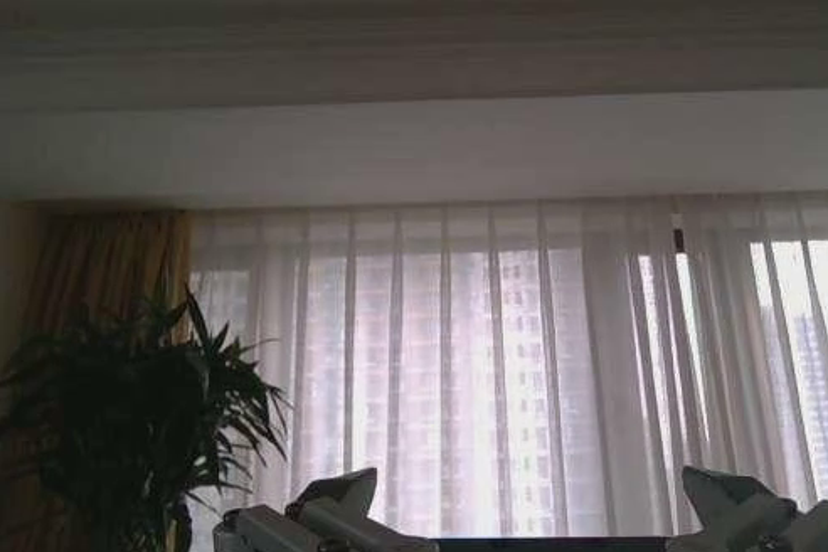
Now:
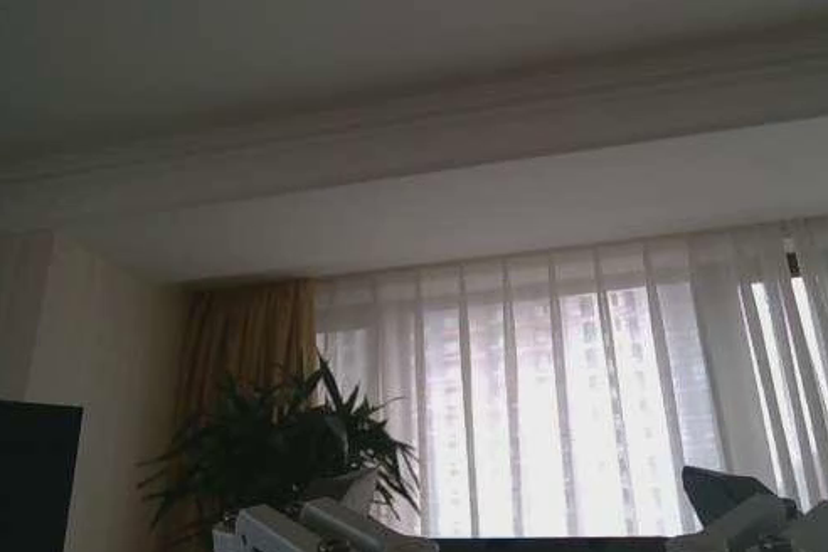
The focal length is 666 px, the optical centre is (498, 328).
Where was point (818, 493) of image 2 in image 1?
[681, 460]
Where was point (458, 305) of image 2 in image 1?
[346, 253]
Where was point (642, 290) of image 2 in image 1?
[533, 253]
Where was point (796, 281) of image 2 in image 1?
[680, 258]
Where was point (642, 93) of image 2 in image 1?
[545, 48]
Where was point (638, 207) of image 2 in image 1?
[535, 168]
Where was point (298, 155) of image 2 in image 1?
[176, 70]
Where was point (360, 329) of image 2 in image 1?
[240, 269]
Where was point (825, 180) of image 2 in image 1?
[714, 161]
